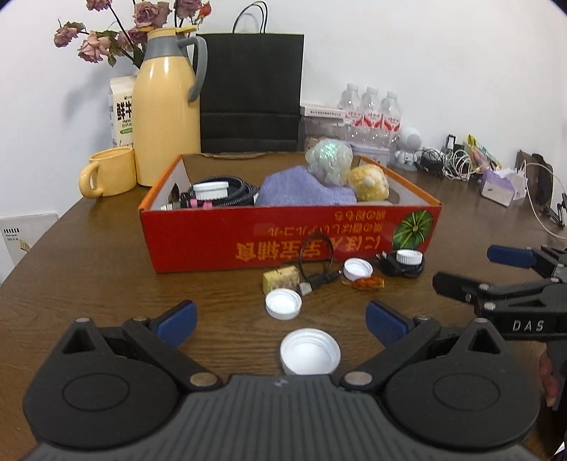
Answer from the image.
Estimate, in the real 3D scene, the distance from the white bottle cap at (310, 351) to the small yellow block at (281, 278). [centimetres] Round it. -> The distance from the white bottle cap at (310, 351) to the small yellow block at (281, 278) is 7 cm.
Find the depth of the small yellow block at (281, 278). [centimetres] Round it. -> From where the picture was taken, the small yellow block at (281, 278) is about 23 cm away.
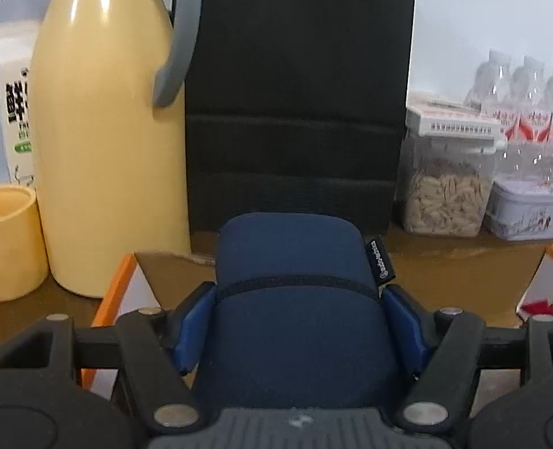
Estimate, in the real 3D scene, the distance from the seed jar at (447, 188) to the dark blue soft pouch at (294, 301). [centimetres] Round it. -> The distance from the seed jar at (447, 188) to the dark blue soft pouch at (294, 301) is 38 cm.
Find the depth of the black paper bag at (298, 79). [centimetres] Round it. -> From where the picture was taken, the black paper bag at (298, 79) is about 42 cm away.
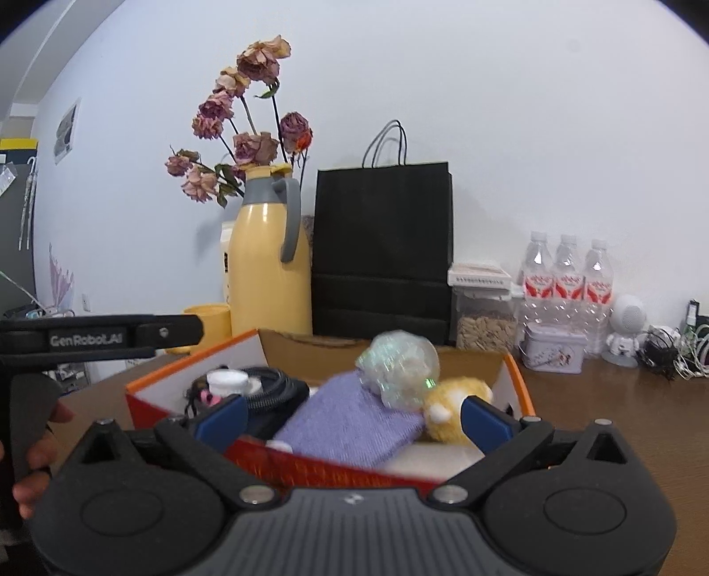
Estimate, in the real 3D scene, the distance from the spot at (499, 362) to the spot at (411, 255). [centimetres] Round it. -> The distance from the spot at (499, 362) to the spot at (411, 255) is 25 cm.
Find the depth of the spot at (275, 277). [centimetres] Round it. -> From where the picture was taken, the spot at (275, 277) is about 49 cm away.
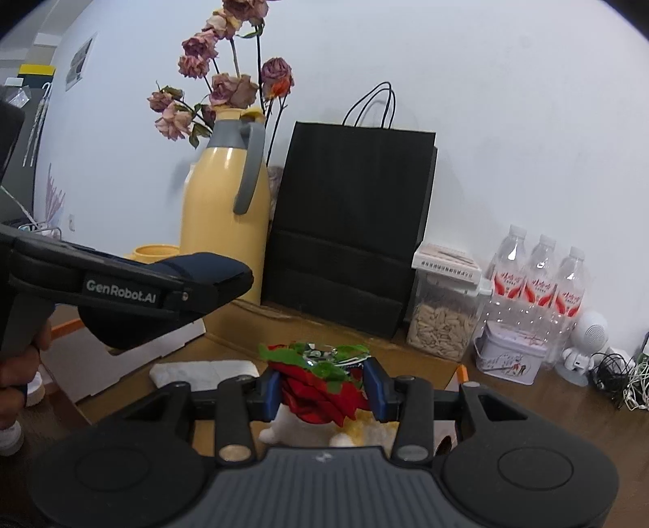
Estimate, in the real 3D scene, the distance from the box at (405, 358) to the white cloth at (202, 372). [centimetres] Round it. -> The distance from the box at (405, 358) to the white cloth at (202, 372) is 21 cm.
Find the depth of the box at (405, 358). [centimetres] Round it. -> From where the picture was taken, the box at (405, 358) is about 28 cm away.
